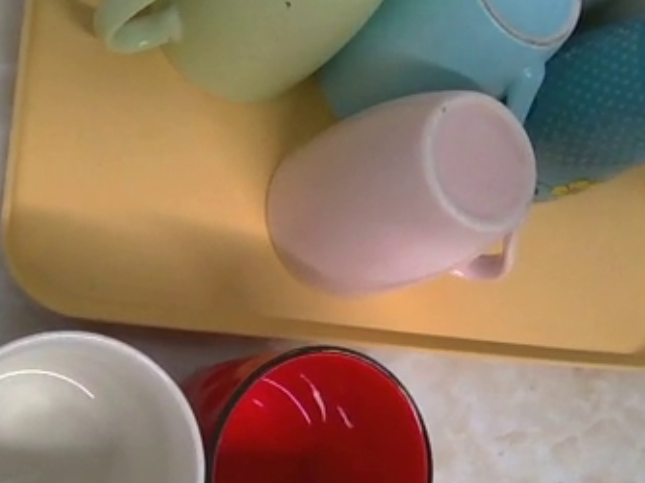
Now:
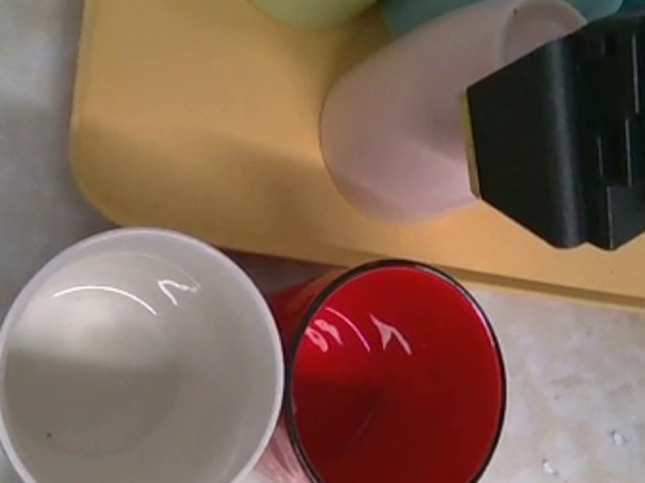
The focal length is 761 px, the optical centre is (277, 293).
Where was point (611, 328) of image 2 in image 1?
[555, 381]
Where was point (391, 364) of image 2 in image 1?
[330, 436]
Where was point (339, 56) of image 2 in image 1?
[283, 127]
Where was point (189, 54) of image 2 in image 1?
[123, 134]
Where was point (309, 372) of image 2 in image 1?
[250, 441]
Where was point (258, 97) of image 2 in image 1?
[194, 172]
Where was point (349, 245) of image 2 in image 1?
[294, 316]
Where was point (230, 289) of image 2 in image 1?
[154, 386]
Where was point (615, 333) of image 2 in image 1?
[559, 387]
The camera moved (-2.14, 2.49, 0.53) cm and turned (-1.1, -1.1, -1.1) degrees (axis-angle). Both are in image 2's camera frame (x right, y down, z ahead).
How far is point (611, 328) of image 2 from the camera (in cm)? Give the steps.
Same point in image 1: (555, 381)
Lens distortion: small
Corrected for the turn = (555, 381) rotated by (1.1, 1.1, 1.1) degrees = (569, 372)
Disparity in y = 372 - 328 = 44 px
Pixels from centre = 372 - 293 = 79 px
Depth = (focal length × move down - pixels from centre × move ahead) / disparity = (761 × 2.49 - 79 × 0.53) / 44 = (1894.89 - 41.87) / 44 = 1853.02 / 44 = 42.1 cm
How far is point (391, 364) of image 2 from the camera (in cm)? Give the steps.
Same point in image 1: (330, 436)
Lens distortion: small
Corrected for the turn = (330, 436) rotated by (1.1, 1.1, 1.1) degrees = (342, 422)
Disparity in y = 422 - 364 = 58 px
Pixels from centre = 422 - 293 = 129 px
Depth = (focal length × move down - pixels from centre × move ahead) / disparity = (761 × 2.49 - 129 × 0.53) / 58 = (1894.89 - 68.37) / 58 = 1826.52 / 58 = 31.5 cm
